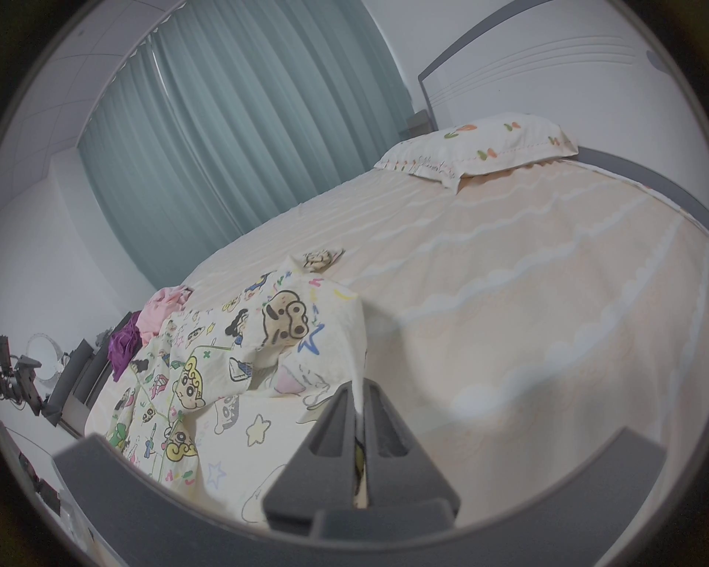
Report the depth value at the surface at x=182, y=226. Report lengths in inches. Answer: The surface at x=182, y=226 sits about 54 in away.
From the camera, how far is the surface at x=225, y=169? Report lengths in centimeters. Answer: Maybe 117 cm.
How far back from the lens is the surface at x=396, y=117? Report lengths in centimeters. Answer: Depth: 112 cm.
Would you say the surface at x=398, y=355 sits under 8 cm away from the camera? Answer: no
